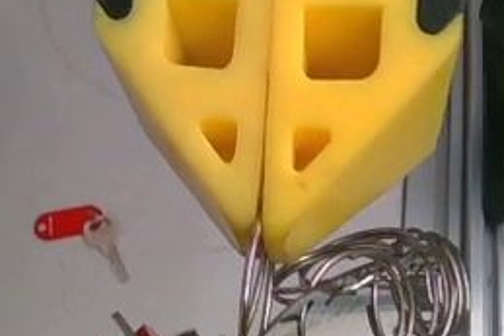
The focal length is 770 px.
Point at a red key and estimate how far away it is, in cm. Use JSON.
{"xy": [59, 224], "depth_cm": 54.0}
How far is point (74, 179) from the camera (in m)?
0.56
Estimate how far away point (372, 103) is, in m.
0.10
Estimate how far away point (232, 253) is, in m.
0.52
